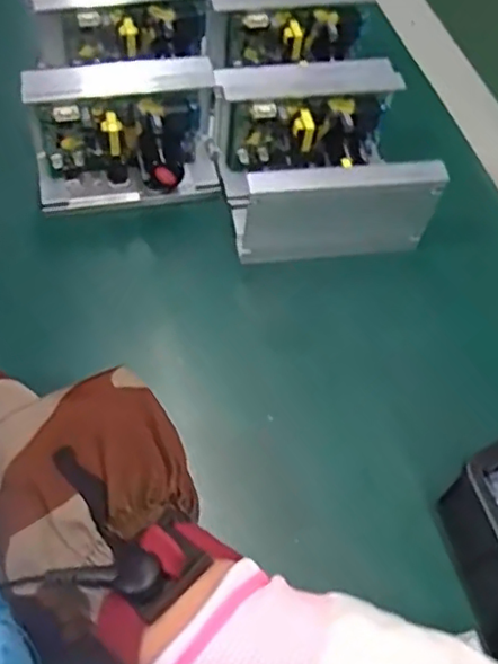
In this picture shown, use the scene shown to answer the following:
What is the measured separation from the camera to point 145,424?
294 millimetres

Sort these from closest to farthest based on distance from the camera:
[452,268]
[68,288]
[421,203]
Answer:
[421,203] → [452,268] → [68,288]

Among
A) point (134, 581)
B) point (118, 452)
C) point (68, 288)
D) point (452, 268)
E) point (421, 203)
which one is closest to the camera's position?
point (134, 581)

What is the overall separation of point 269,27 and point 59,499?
16.08 inches

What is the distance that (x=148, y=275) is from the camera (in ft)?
1.781

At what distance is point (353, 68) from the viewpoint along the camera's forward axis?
0.493m

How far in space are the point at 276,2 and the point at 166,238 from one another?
0.196 meters

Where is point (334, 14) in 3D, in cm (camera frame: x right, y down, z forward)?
(6.6, -24.8, 52.9)

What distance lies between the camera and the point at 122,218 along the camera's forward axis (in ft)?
1.695

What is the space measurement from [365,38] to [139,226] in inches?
9.36

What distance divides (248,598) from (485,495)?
0.532 ft

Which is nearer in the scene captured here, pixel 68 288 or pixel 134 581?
pixel 134 581

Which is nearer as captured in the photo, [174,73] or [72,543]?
[72,543]

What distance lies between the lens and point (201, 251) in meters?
0.508

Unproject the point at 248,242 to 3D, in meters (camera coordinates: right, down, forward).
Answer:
(-0.001, -0.061, 0.470)

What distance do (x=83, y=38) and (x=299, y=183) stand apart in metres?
0.226

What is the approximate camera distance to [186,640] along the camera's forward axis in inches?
9.15

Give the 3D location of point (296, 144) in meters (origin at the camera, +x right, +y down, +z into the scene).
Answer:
(0.034, -0.134, 0.489)

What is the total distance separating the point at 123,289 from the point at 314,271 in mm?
161

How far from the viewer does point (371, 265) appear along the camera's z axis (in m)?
0.495

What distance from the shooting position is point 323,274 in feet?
1.598

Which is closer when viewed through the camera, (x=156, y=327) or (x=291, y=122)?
(x=291, y=122)

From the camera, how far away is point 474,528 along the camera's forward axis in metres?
0.389
